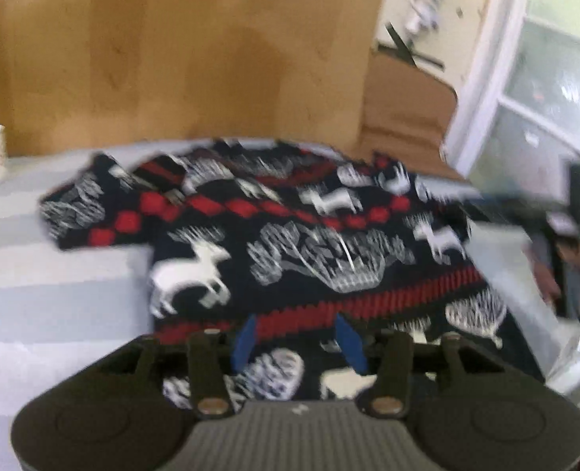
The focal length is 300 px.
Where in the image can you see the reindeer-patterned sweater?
(292,230)

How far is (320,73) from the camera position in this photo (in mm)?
507

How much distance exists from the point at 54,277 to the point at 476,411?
0.297 meters

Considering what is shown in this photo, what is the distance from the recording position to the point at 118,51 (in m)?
0.343

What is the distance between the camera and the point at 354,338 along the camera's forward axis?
0.101m

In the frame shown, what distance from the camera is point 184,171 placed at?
1.079 feet

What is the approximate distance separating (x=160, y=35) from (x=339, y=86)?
1.147 ft

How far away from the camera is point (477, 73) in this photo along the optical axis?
58.9 cm

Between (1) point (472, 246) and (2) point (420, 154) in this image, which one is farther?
(2) point (420, 154)

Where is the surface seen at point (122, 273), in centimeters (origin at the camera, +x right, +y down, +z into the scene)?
(-14.7, 3.2, 22.8)

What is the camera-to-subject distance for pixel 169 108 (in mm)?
449

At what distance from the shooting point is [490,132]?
612mm

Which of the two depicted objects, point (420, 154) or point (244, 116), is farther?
point (420, 154)

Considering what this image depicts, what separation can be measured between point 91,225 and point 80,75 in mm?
307

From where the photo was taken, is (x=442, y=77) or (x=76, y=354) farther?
(x=442, y=77)

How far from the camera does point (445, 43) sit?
1.766 feet

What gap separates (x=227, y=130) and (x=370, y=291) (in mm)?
406

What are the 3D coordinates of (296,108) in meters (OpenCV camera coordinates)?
(0.012, -0.248, 0.540)
